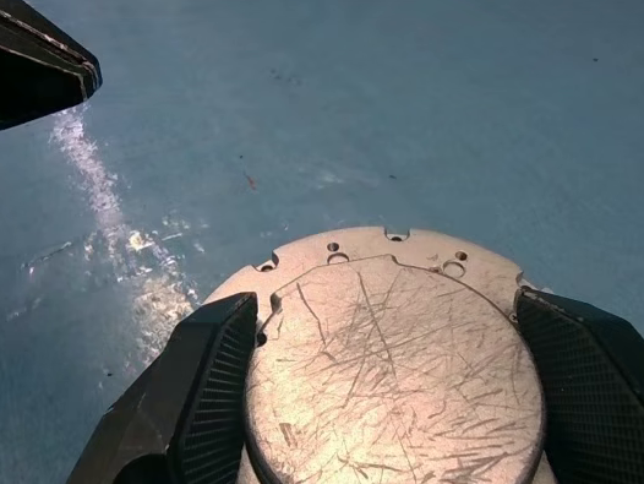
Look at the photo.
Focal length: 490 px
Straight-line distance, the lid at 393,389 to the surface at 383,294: 2.2 cm.
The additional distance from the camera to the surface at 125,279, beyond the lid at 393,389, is 5.8 cm.
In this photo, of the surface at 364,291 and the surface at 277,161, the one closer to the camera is the surface at 364,291.
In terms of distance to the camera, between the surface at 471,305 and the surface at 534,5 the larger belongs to the surface at 534,5.
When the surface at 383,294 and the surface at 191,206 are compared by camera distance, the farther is the surface at 191,206.
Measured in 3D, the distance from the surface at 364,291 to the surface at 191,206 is 8.7 cm.
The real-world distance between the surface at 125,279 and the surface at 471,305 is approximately 10.0 cm.
